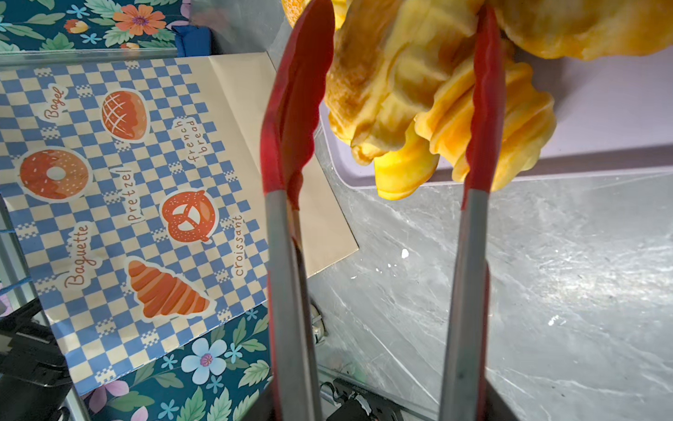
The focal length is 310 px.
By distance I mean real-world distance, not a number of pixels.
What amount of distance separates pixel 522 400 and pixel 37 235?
42.3 centimetres

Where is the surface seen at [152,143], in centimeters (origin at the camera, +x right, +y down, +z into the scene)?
(-18.0, -6.3, 34.0)

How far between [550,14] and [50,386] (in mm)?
491

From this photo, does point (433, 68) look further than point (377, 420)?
No

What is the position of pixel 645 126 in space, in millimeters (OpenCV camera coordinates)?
(152, -39, 134)

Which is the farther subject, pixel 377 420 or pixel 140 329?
pixel 377 420

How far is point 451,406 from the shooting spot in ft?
0.22

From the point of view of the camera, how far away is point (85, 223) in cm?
30.1

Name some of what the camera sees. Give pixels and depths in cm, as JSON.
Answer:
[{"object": "ridged twisted roll", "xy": [403, 70], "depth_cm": 12.5}]

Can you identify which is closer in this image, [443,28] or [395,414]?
[443,28]

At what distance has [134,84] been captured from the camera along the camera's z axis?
1.152 ft

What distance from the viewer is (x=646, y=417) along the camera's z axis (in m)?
0.17

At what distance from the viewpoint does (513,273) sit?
22.2 centimetres

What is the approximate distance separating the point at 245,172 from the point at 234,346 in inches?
20.93

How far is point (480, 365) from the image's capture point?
70 millimetres

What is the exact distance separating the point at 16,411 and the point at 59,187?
205 millimetres

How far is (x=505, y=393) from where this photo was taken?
26.3 cm

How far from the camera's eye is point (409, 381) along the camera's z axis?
0.39 meters
